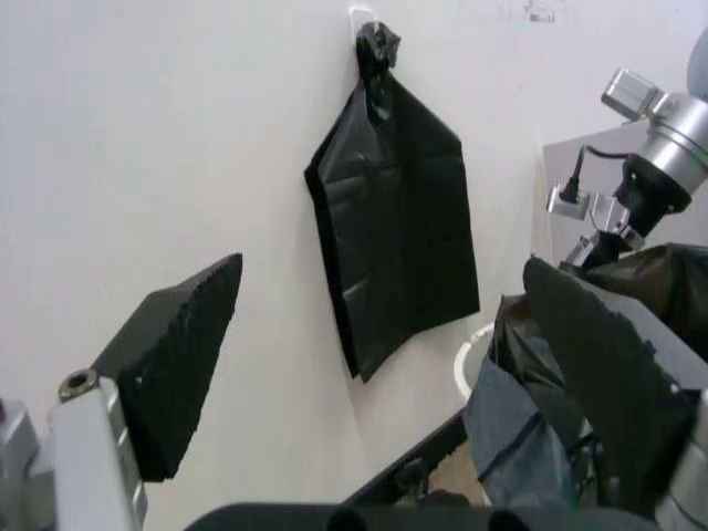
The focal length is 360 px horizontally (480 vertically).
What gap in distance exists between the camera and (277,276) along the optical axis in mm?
533

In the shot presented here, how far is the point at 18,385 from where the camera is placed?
377 mm

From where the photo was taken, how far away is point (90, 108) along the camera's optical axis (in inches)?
16.05

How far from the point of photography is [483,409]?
296 mm

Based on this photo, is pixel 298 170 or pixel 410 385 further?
pixel 410 385

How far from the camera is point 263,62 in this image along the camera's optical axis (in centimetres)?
51.8

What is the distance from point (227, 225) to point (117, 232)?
12.8cm

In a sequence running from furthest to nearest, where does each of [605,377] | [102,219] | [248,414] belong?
[248,414], [102,219], [605,377]

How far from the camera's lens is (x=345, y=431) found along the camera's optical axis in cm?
60.3

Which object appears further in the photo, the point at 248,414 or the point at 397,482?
the point at 397,482

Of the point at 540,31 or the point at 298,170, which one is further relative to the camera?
the point at 540,31

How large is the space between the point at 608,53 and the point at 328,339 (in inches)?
44.15

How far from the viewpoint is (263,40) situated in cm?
51.8

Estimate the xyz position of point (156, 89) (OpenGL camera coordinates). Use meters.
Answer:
(-0.245, 0.168, -0.444)

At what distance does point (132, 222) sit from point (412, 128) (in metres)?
0.44

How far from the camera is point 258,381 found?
52.0cm

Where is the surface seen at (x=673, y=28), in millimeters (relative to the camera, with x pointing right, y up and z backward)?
(1212, 685, -1360)

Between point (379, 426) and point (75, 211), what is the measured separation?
0.51 m

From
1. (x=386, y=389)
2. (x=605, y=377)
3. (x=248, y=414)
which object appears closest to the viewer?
(x=605, y=377)

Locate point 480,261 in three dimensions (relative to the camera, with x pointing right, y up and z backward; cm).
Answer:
(27.8, 1.2, -78.2)

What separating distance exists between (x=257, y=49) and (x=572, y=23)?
35.67 inches

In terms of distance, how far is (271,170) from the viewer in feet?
1.73

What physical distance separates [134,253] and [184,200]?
0.250 ft
